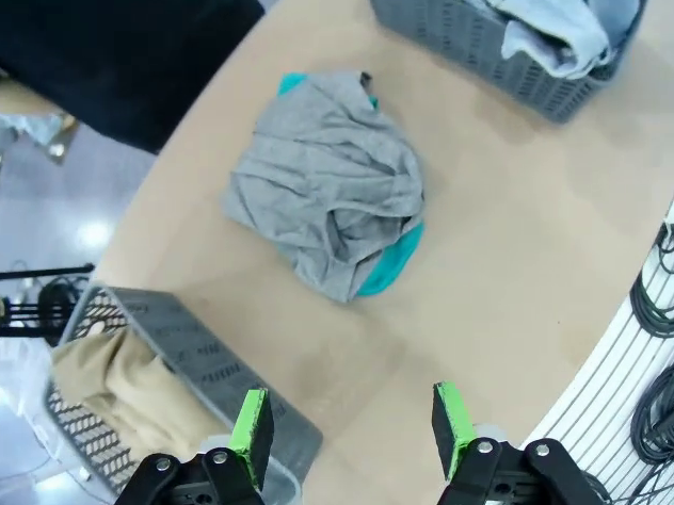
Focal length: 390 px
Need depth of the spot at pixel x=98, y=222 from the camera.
157 centimetres
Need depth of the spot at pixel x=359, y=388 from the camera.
42 centimetres
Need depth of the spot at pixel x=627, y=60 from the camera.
36 centimetres
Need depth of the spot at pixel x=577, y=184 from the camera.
38 centimetres
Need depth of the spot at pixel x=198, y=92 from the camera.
56 centimetres
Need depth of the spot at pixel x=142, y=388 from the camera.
31 centimetres
